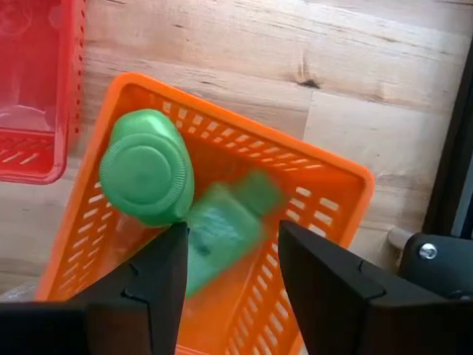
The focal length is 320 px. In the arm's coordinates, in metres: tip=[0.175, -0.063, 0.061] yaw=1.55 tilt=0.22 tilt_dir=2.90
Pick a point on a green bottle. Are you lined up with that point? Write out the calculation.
Green bottle: at (224, 220)
Where the gripper would land: (222, 198)
Error right in the picture: about 0.001 m
Error up in the picture: about -0.011 m
Picture right, in the arm's axes = (cos(yaw), sin(yaw)) = (cos(1.55), sin(1.55)) = (0.021, 1.000)
Picture up, in the arm's axes = (-sin(yaw), cos(yaw)) = (-1.000, 0.021)
Move = error right * picture right + error up * picture up = 0.001 * (0.021, 1.000) + (-0.011) * (-1.000, 0.021) = (0.011, 0.001) m
Goal = tip + move = (0.175, -0.063) + (0.011, 0.001) = (0.186, -0.062) m
Distance to move = sqrt(0.011^2 + 0.001^2) = 0.011 m
Lined up (within 0.02 m)? 0.011 < 0.02, so yes
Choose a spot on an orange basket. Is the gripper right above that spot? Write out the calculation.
Orange basket: at (236, 316)
Where the gripper would land: (222, 198)
Error right in the picture: about 0.012 m
Error up in the picture: about -0.077 m
Picture right, in the arm's axes = (cos(yaw), sin(yaw)) = (cos(1.55), sin(1.55)) = (0.021, 1.000)
Picture up, in the arm's axes = (-sin(yaw), cos(yaw)) = (-1.000, 0.021)
Move = error right * picture right + error up * picture up = 0.012 * (0.021, 1.000) + (-0.077) * (-1.000, 0.021) = (0.077, 0.010) m
Goal = tip + move = (0.175, -0.063) + (0.077, 0.010) = (0.252, -0.053) m
Distance to move = sqrt(0.077^2 + 0.010^2) = 0.078 m
Lined up (within 0.02 m)? 0.078 >= 0.02, so no
